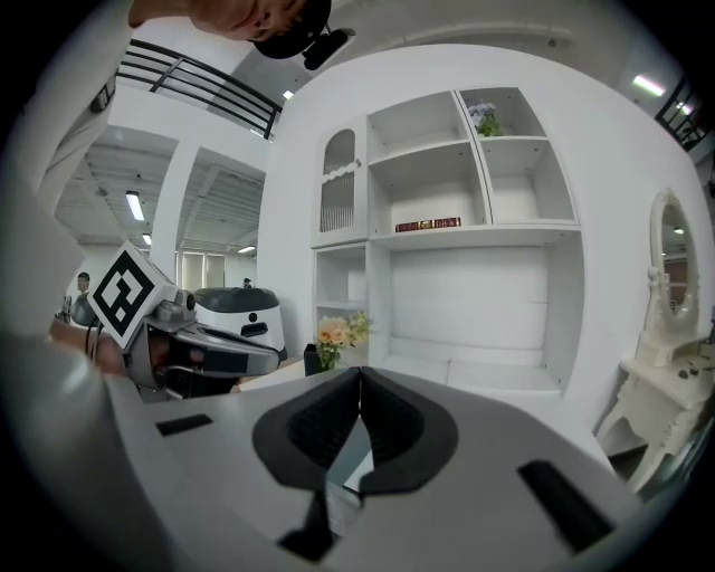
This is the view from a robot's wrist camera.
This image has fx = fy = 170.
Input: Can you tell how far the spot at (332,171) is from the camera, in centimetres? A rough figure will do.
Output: 72 centimetres
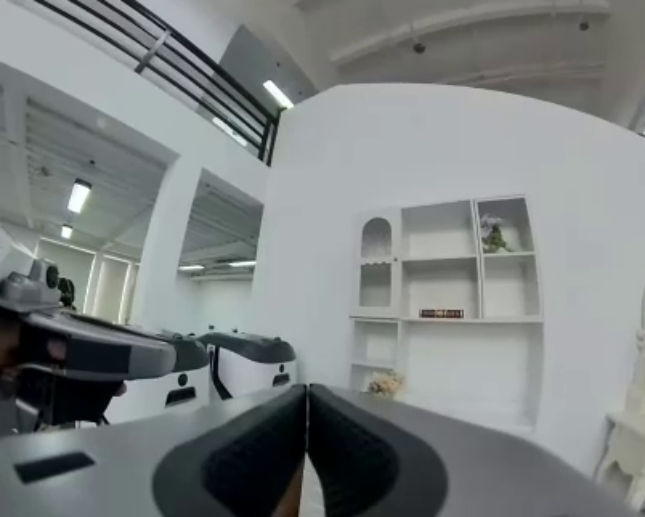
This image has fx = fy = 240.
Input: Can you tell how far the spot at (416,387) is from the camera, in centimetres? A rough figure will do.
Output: 129 centimetres
